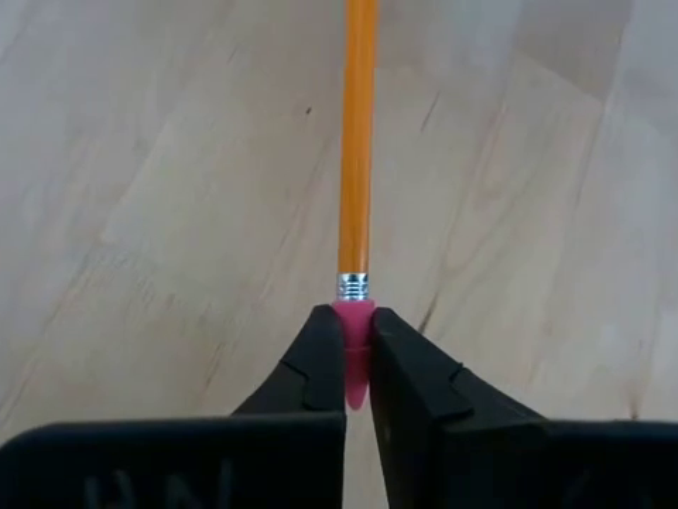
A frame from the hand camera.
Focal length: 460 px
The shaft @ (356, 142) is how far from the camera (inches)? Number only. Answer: 4.0
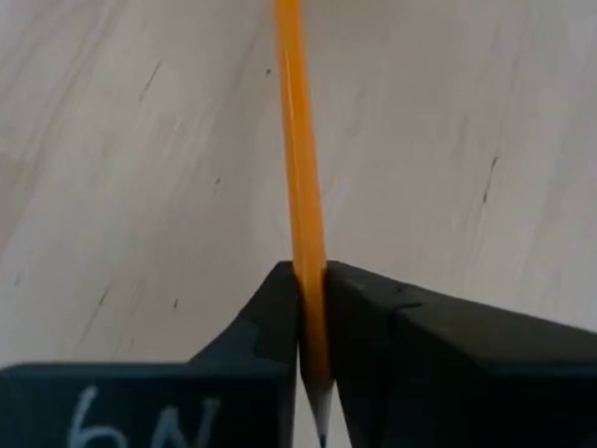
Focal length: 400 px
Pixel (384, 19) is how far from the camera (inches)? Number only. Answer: 6.7
